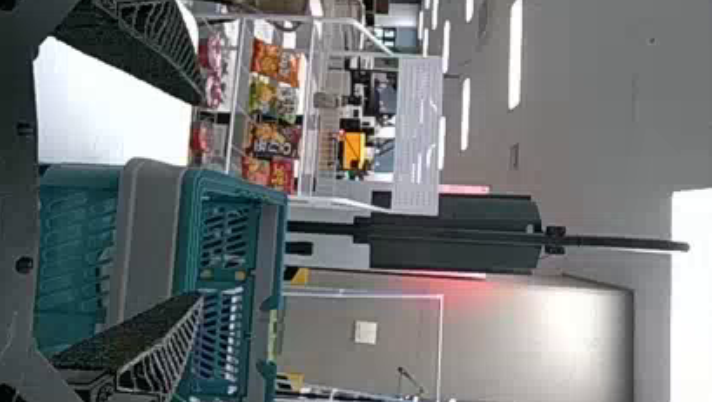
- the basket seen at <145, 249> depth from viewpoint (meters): 0.28
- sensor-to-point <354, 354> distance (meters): 2.26
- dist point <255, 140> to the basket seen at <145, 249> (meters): 1.33
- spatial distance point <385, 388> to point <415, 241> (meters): 1.16
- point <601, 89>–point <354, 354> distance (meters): 2.49
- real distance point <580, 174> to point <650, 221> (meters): 0.80
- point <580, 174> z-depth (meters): 2.85
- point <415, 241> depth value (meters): 1.56
